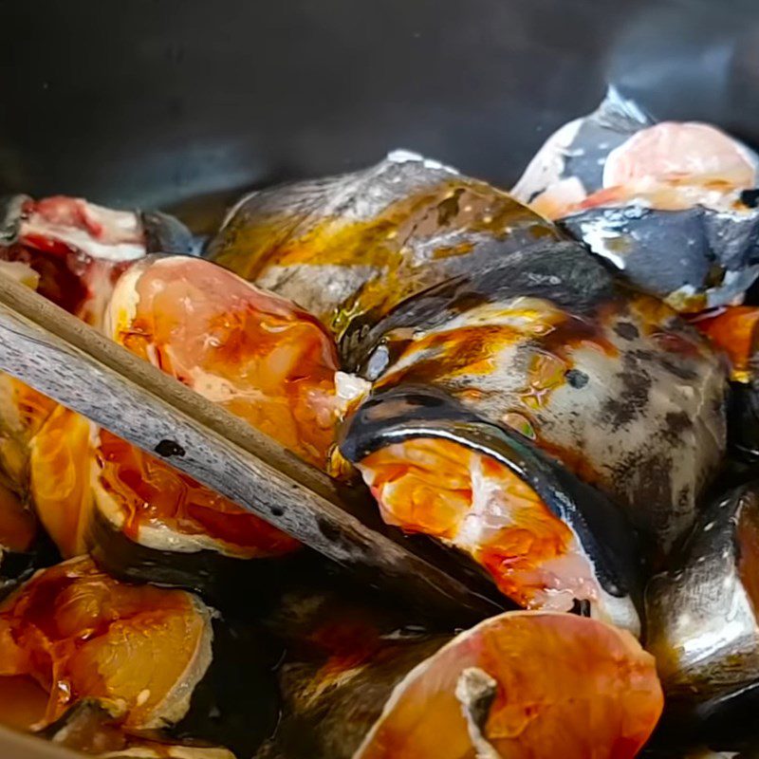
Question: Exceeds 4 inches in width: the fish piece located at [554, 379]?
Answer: No

